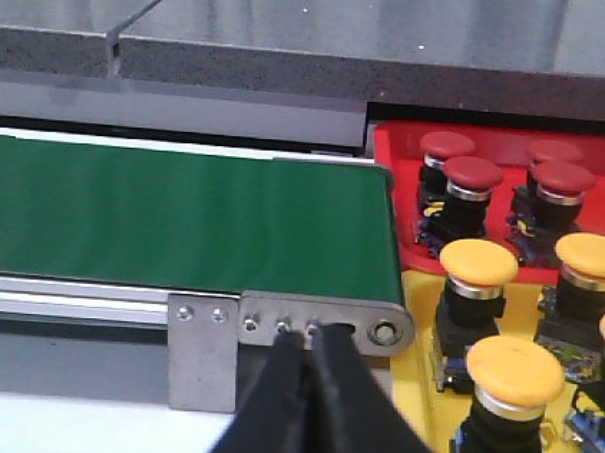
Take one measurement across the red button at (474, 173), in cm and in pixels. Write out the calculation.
Physical span ~ 3.6 cm
Edge pixels: (443, 168), (502, 178)
Span in pixels = sqrt((502 - 443)**2 + (178 - 168)**2) = 60 px
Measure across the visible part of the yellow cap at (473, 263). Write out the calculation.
Physical span ~ 3.7 cm
Edge pixels: (440, 263), (516, 263)
Span in pixels = 516 - 440 = 76 px
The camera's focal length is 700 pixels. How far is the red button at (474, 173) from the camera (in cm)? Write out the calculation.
Distance = focal length * physical span / span in pixels = 700 * 3.6 / 60 = 42.0 cm
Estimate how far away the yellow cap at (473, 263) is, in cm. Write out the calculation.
Distance = focal length * physical span / span in pixels = 700 * 3.7 / 76 = 34.1 cm
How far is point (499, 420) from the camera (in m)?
0.281
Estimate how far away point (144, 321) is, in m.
0.329
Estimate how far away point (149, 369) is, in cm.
37.4
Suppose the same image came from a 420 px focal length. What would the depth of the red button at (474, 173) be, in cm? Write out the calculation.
Distance = focal length * physical span / span in pixels = 420 * 3.6 / 60 = 25.2 cm
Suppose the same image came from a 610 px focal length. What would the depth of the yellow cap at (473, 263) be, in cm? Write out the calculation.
Distance = focal length * physical span / span in pixels = 610 * 3.7 / 76 = 29.7 cm
